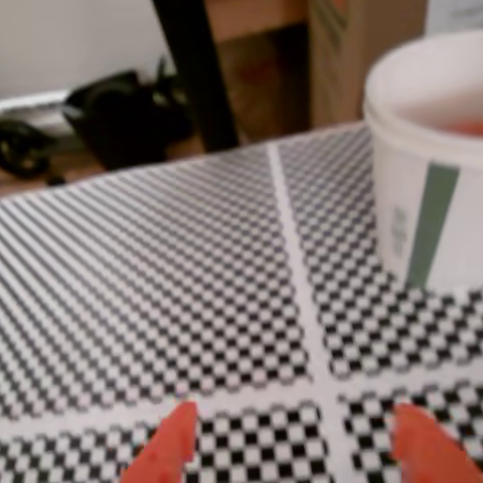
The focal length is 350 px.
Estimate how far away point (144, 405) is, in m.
0.179
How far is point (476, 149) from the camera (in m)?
0.108
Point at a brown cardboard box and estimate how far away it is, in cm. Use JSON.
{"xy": [360, 55], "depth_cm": 38.9}
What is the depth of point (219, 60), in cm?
25.8
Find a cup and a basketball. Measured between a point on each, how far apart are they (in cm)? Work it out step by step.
Cup: pixel (466, 191), depth ≈ 12.4 cm
Basketball: pixel (482, 129), depth ≈ 15.6 cm
Offset across the image ≈ 4.3 cm
Depth offset = 15.6 - 12.4 = 3.2 cm
Total distance = sqrt(offset across the image^2 + depth offset^2) = sqrt(4.3^2 + 3.2^2) = 5.4 cm
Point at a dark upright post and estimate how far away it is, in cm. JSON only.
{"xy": [194, 75], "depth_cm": 25.4}
